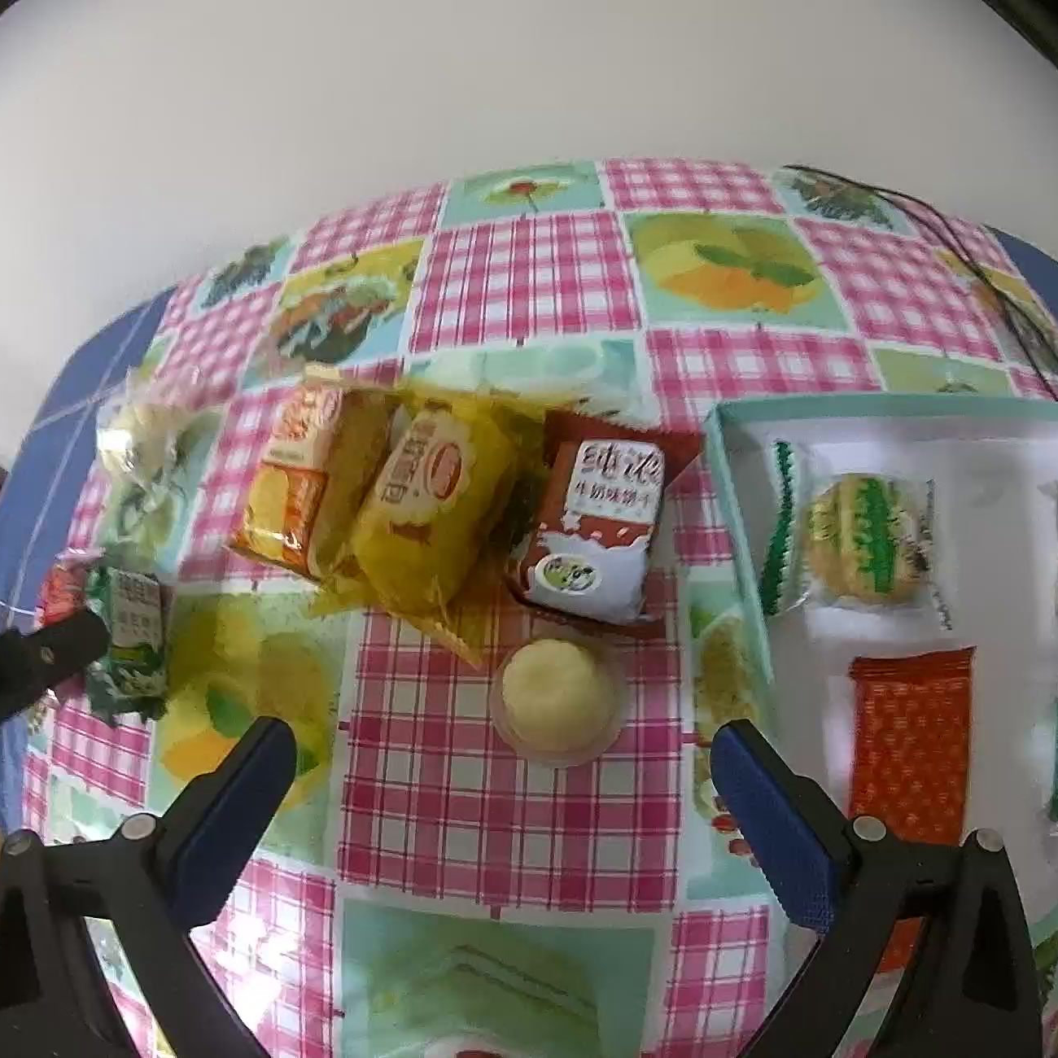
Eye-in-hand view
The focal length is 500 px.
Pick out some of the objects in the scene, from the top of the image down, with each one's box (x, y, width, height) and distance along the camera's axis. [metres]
1. yellow wrapped bread: [230, 374, 168, 205]; 0.189 m
2. yellow wrapped bread: [311, 383, 235, 281]; 0.154 m
3. red snack packet: [505, 411, 196, 225]; 0.159 m
4. round jelly cup: [489, 628, 139, 140]; 0.160 m

